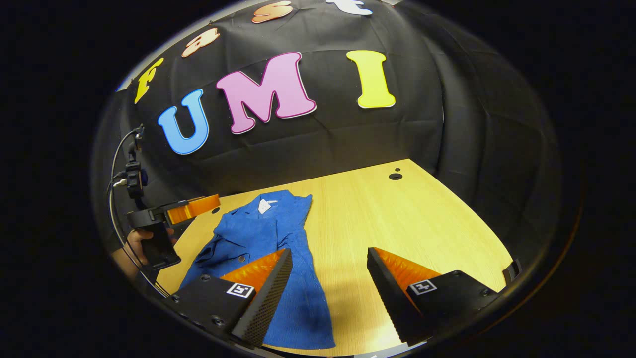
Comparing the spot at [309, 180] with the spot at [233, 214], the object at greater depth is the spot at [309, 180].
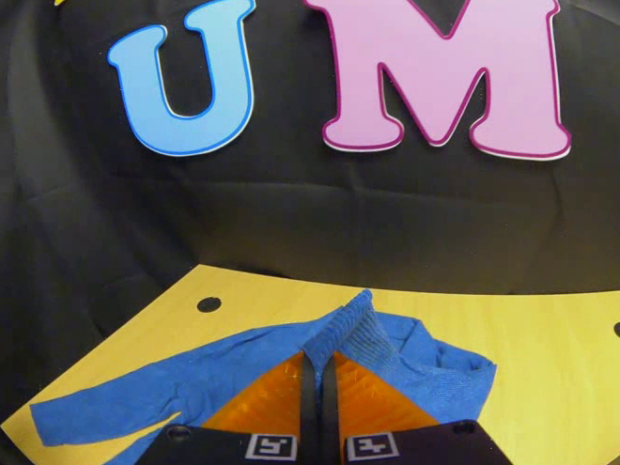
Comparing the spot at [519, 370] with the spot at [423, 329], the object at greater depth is the spot at [423, 329].
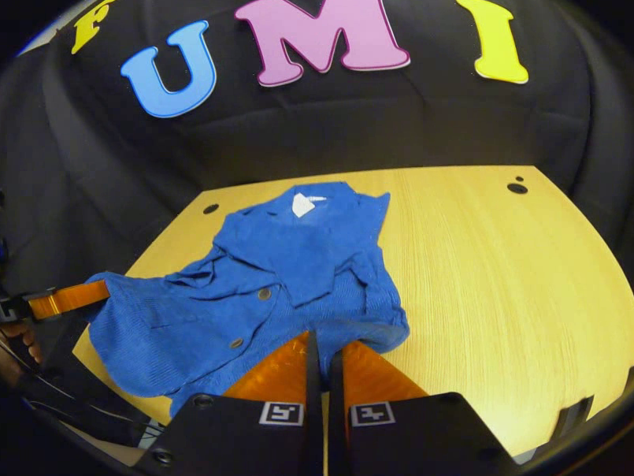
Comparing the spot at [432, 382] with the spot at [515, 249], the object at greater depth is the spot at [515, 249].
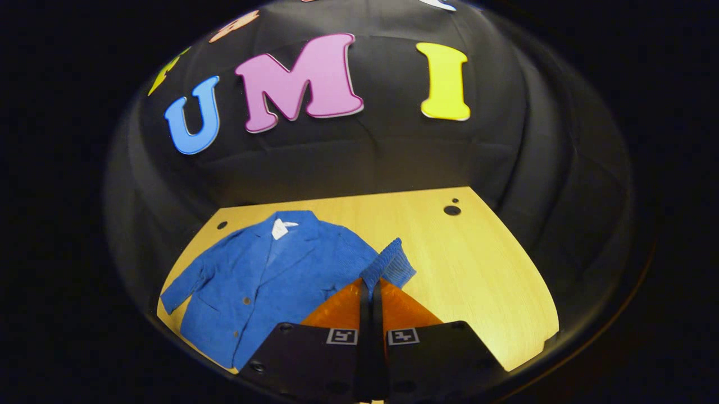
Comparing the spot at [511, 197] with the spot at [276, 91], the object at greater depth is the spot at [511, 197].
